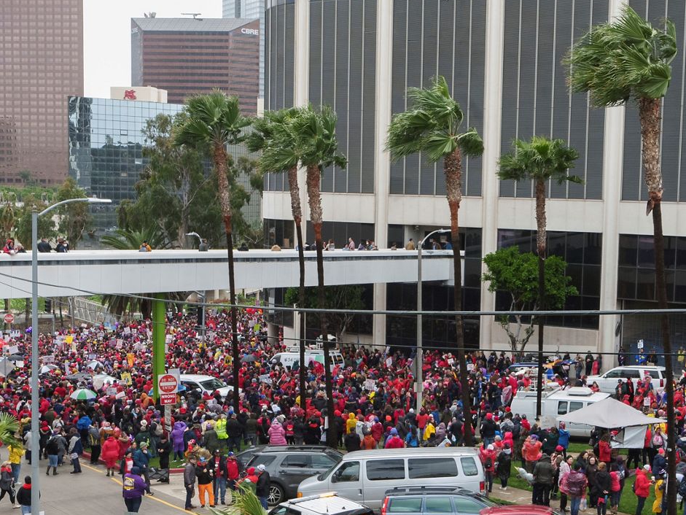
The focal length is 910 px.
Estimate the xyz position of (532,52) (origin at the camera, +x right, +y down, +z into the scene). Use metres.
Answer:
(9.85, -10.63, 47.42)

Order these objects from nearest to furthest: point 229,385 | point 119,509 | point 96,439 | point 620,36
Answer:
1. point 620,36
2. point 119,509
3. point 96,439
4. point 229,385

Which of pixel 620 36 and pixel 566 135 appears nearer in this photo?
pixel 620 36

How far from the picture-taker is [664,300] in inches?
796

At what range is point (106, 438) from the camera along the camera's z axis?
89.7 feet

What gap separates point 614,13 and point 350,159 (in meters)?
16.9

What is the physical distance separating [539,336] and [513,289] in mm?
14128

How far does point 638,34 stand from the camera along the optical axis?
18811 millimetres

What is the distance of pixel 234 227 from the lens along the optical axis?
7807 cm

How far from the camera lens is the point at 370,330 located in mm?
54049

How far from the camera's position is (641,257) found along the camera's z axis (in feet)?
147

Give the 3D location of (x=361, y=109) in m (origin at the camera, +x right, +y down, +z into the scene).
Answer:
(1.10, -8.61, 52.90)

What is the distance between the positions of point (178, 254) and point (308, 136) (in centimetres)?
972

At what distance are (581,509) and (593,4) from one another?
31766 mm

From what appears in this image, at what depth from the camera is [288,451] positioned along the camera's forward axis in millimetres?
22250

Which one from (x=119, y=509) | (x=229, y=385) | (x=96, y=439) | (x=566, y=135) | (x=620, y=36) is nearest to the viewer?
(x=620, y=36)

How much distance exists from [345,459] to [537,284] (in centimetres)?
2517

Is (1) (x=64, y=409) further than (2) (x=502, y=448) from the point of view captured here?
Yes

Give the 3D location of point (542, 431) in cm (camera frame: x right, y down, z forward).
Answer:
(529, 462, 2424)

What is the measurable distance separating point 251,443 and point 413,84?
94.4 ft

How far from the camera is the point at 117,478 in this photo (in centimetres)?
2591

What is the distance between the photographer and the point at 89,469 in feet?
88.9

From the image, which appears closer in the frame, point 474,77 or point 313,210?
point 313,210
